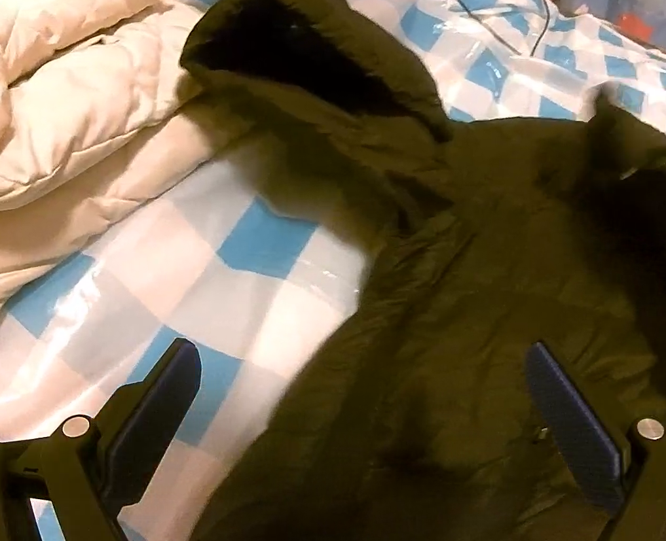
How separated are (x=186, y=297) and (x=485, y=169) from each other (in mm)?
234

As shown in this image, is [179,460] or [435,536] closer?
[435,536]

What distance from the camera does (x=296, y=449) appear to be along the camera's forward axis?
0.165 m

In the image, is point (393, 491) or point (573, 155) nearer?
point (393, 491)

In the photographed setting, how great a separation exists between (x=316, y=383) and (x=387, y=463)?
0.163ft

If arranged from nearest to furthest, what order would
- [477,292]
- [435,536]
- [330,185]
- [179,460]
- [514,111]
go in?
[435,536] → [179,460] → [477,292] → [330,185] → [514,111]

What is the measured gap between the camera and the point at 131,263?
219mm

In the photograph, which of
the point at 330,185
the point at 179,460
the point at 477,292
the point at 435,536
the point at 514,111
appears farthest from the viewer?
the point at 514,111

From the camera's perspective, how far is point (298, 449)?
164mm

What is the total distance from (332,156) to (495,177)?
0.139 meters

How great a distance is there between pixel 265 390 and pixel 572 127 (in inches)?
14.51

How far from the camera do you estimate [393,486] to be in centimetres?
15.2

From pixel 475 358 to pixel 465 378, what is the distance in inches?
0.45

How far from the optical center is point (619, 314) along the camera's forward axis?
0.643 feet

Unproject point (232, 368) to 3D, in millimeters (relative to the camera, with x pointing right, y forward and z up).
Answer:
(-51, 198, -50)

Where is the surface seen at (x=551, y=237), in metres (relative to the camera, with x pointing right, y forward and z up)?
(0.143, 0.239, 0.020)

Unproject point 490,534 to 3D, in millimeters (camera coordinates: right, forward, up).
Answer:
(62, 134, -112)

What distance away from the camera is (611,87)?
447 mm

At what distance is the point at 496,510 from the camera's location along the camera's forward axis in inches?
5.56

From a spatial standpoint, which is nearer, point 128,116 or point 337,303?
point 128,116

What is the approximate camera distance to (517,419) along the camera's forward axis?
0.549ft

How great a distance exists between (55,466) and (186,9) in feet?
1.020

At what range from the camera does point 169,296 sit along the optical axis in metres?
0.214
